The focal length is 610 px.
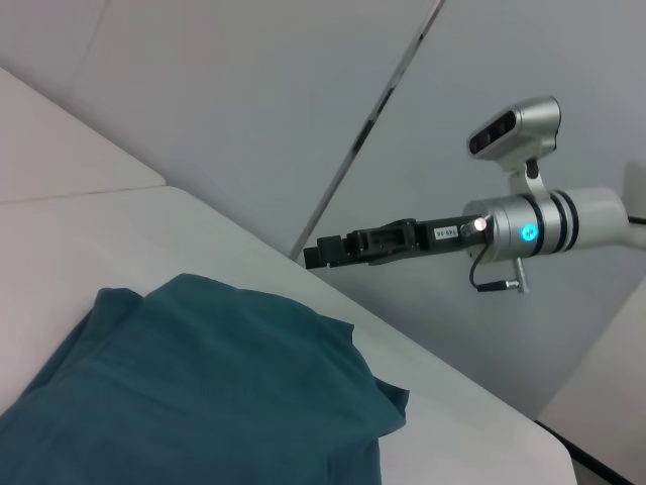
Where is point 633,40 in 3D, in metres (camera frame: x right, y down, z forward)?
(0.347, -0.226, 0.681)

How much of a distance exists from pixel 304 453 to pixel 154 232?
0.326 m

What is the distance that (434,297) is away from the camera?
0.782 metres

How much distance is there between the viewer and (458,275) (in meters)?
0.770

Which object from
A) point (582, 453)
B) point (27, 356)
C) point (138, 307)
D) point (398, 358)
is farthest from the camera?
point (582, 453)

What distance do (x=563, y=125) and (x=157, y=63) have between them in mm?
516

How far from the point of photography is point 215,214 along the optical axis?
31.48 inches

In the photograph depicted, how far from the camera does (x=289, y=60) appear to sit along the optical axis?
0.776 metres

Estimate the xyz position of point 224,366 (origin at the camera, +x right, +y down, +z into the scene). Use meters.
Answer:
(-0.069, 0.089, 0.459)

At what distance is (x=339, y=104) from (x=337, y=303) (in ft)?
0.814

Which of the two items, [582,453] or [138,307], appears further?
[582,453]

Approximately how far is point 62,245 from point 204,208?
286 millimetres

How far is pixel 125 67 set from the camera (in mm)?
833

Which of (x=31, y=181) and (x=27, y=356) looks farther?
(x=31, y=181)

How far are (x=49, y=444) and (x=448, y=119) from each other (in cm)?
57.1

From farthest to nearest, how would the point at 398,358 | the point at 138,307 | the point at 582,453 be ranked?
the point at 582,453 → the point at 398,358 → the point at 138,307

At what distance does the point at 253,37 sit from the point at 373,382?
1.528 feet

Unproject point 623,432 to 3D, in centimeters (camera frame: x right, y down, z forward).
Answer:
(110.5, 67.2, 223.9)

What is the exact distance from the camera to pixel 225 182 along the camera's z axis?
32.48 inches

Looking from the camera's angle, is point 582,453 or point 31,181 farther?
point 582,453

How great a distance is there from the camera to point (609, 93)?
0.695 metres

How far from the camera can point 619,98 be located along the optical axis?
69.3 cm

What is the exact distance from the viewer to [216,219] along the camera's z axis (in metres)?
0.786
